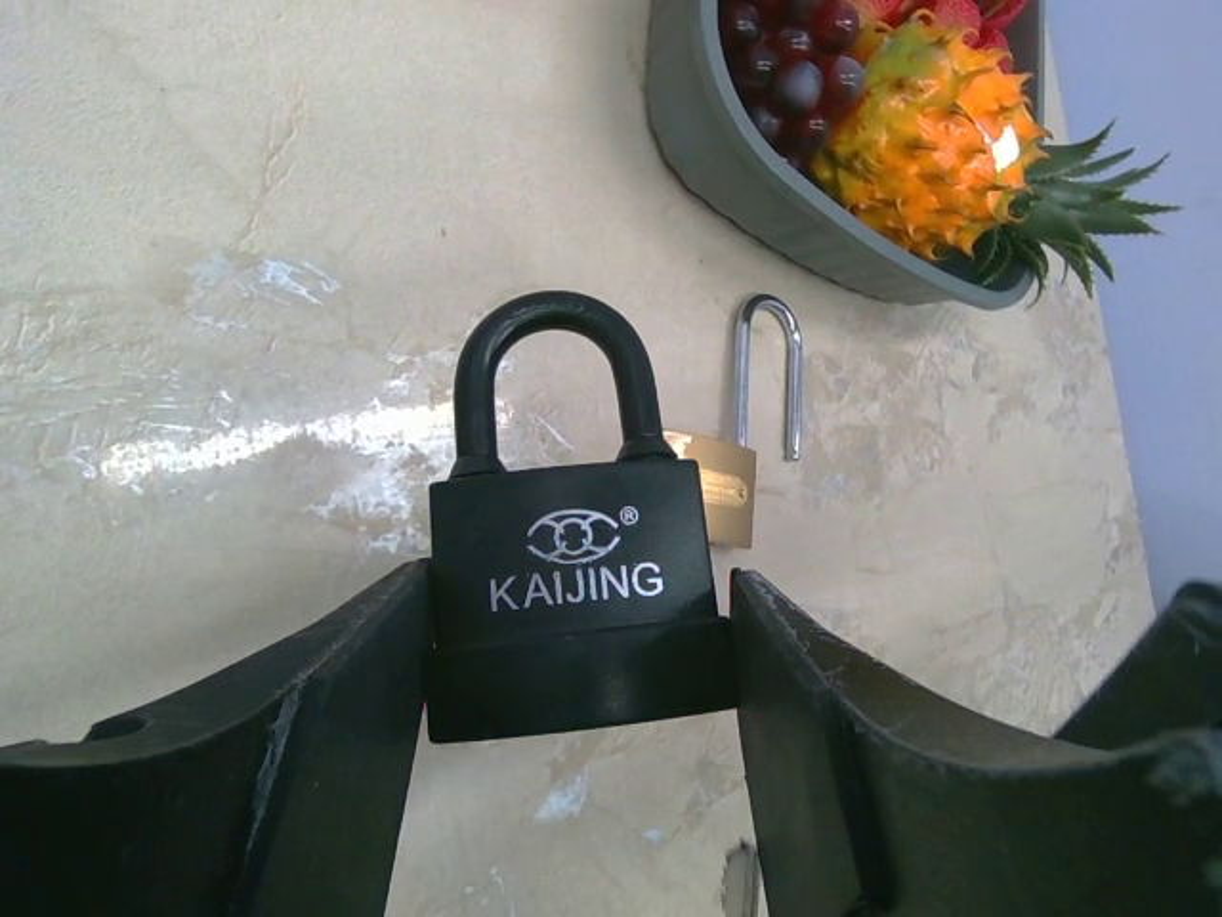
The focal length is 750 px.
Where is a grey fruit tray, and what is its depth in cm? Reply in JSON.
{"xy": [692, 134], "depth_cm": 31.0}
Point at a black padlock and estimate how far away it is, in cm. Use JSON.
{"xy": [575, 554], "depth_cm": 13.5}
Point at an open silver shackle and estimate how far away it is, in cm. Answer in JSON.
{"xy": [743, 383], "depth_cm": 35.0}
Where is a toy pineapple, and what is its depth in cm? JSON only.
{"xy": [936, 134], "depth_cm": 31.3}
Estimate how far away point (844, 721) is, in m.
0.08
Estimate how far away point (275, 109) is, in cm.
24.6
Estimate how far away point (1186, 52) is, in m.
0.57
